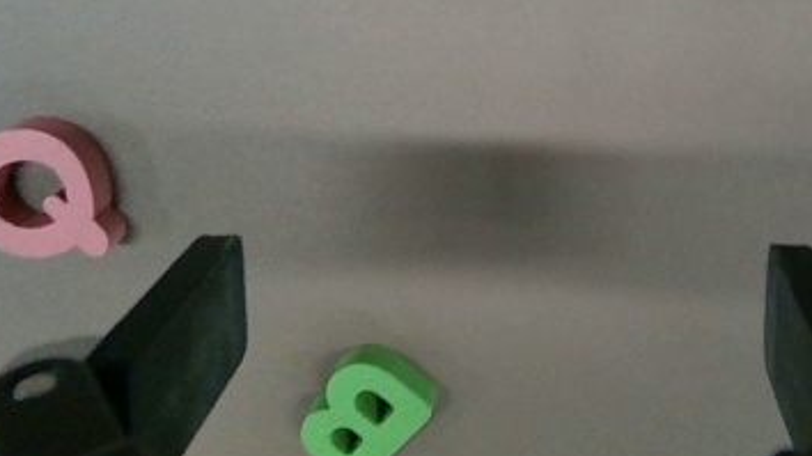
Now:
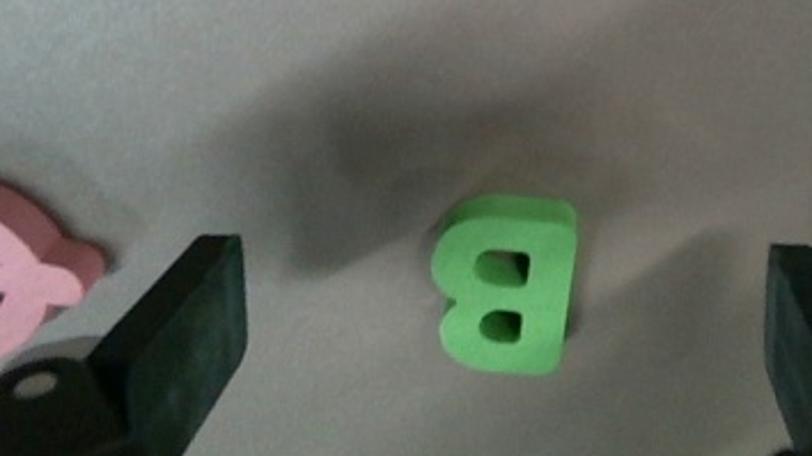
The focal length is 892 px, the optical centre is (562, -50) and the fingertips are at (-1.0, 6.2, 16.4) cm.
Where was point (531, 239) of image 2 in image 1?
[401, 399]
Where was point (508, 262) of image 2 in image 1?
[376, 405]
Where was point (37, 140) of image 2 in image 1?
[137, 129]
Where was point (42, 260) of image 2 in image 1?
[95, 213]
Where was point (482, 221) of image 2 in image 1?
[379, 370]
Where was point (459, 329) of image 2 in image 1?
[319, 425]
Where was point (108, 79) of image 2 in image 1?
[217, 114]
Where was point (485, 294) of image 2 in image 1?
[350, 414]
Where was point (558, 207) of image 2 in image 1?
[428, 389]
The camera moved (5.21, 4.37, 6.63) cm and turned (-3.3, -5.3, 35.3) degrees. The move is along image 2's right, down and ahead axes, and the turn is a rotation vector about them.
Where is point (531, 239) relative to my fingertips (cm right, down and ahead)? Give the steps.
Same point in image 1: (401, 399)
Lens distortion: small
Corrected for the turn = (401, 399) rotated by (3.3, 5.3, -35.3) degrees = (748, 326)
Shift in x = 748 - 531 = 217 px
Pixels from centre = 748 - 562 = 186 px
Depth = (focal length * move right - pixels from centre * move ahead) / shift = (892 * 5.21 - 186 * 6.63) / 217 = (4647.32 - 1233.18) / 217 = 3414.14 / 217 = 15.7 cm
Right of the camera = (x - centre x) * depth / focal length = (531 - 562) * 15.7 / 892 = -0.5 cm
Down from the camera = (y - centre y) * depth / focal length = (239 - (-50)) * 15.7 / 892 = 5.1 cm
From the fingertips = (right, down, depth) - fingertips = (-0.5, 5.1, 15.7) - (-1.0, 6.2, 16.4) = (0.5, -1.1, -0.7) cm
Is that point where the fingertips would close? maybe
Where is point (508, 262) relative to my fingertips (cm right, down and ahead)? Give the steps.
Same point in image 1: (376, 405)
Lens distortion: small
Corrected for the turn = (376, 405) rotated by (3.3, 5.3, -35.3) degrees = (731, 343)
Shift in x = 731 - 508 = 223 px
Pixels from centre = 731 - 562 = 169 px
Depth = (focal length * move right - pixels from centre * move ahead) / shift = (892 * 5.21 - 169 * 6.63) / 223 = (4647.32 - 1120.47) / 223 = 3526.85 / 223 = 15.8 cm
Right of the camera = (x - centre x) * depth / focal length = (508 - 562) * 15.8 / 892 = -1.0 cm
Down from the camera = (y - centre y) * depth / focal length = (262 - (-50)) * 15.8 / 892 = 5.5 cm
From the fingertips = (right, down, depth) - fingertips = (-1.0, 5.5, 15.8) - (-1.0, 6.2, 16.4) = (0.0, -0.7, -0.6) cm
Is that point where the fingertips would close? yes
